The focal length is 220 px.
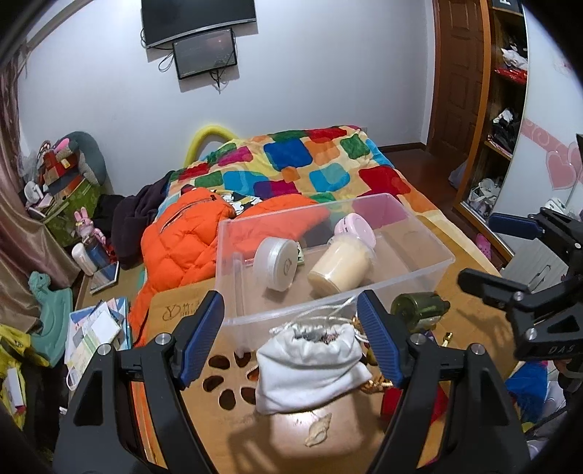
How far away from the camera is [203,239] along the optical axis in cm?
38.6

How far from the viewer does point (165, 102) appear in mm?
1158

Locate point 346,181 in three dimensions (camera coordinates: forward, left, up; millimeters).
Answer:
(700, -178, 177)

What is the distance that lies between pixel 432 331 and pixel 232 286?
0.818ft

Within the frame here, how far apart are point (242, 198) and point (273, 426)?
0.535 meters

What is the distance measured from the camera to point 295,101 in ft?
4.878

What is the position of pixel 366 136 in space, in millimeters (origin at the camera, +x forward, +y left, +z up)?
(781, -289, 386)

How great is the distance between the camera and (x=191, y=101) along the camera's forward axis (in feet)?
4.032

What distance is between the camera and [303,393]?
159mm

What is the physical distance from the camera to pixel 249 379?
0.645 feet

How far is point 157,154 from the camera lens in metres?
1.373

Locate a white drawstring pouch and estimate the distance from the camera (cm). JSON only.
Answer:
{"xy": [309, 364], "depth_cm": 15.9}

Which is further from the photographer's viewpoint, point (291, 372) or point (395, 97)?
point (395, 97)

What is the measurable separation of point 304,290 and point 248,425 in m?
0.183

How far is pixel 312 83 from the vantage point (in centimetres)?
142.2

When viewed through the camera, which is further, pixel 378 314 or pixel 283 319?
pixel 283 319

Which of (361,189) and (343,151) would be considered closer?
(361,189)

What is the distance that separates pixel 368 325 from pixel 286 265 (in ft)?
0.583
